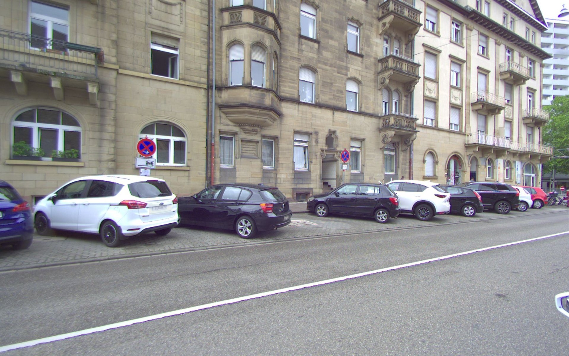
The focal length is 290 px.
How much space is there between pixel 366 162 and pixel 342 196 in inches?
313

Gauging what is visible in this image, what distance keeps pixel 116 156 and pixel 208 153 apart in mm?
3764

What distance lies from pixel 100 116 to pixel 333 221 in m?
9.68

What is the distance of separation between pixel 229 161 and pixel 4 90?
8484 millimetres

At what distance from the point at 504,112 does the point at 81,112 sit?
115 ft

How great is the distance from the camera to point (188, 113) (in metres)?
13.3

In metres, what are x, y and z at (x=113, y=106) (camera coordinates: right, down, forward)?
(-6.79, -2.75, 11.40)

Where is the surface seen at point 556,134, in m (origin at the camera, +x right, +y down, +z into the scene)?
(60.17, -9.81, 64.95)

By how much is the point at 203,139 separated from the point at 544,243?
41.6 feet

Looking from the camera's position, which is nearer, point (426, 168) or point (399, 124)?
point (399, 124)

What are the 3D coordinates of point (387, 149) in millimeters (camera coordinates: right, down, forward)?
(7181, -2109, 20801)

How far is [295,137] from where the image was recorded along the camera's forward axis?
16.5 m

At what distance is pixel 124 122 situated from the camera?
11957mm

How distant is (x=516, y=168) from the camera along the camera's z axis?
30663 mm

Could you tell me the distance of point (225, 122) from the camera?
14.2 metres

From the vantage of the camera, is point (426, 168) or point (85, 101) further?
point (426, 168)

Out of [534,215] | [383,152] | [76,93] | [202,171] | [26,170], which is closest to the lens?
[26,170]

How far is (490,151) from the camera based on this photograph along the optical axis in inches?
1093

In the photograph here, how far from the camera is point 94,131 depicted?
11083 millimetres

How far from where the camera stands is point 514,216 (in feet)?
47.1

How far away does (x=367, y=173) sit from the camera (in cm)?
1924

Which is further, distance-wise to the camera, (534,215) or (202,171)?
(534,215)

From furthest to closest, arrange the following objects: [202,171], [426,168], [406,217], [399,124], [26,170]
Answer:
[426,168], [399,124], [202,171], [406,217], [26,170]
